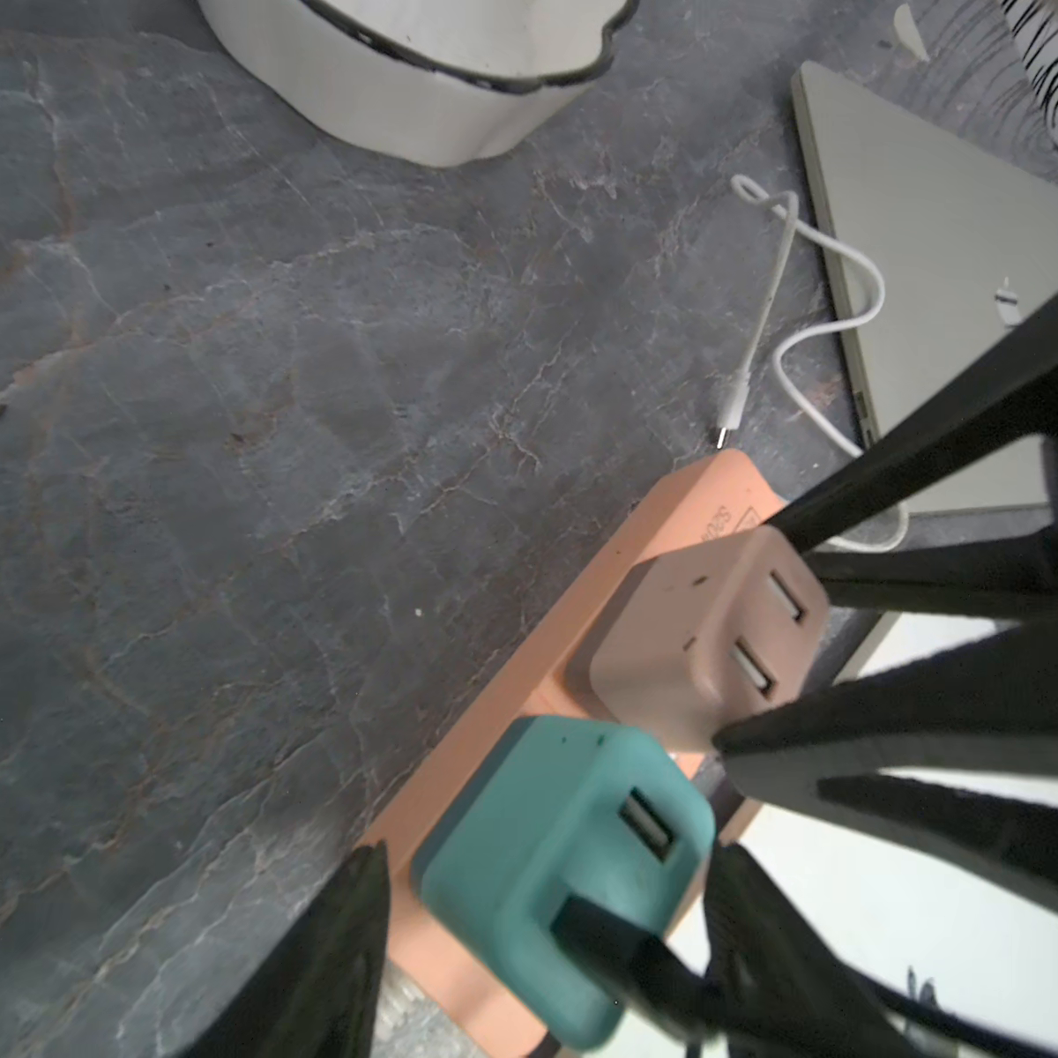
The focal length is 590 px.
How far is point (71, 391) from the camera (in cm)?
13.2
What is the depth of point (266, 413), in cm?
15.1
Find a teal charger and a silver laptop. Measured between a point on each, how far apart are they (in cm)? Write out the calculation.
Teal charger: pixel (577, 813), depth ~ 9.2 cm
Silver laptop: pixel (964, 229), depth ~ 33.7 cm
Difference across the image ~ 31.1 cm
Depth difference = 33.7 - 9.2 = 24.5 cm
Distance = sqrt(difference across the image**2 + depth difference**2) = sqrt(31.1**2 + 24.5**2) = 39.6 cm
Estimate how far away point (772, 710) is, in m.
0.101
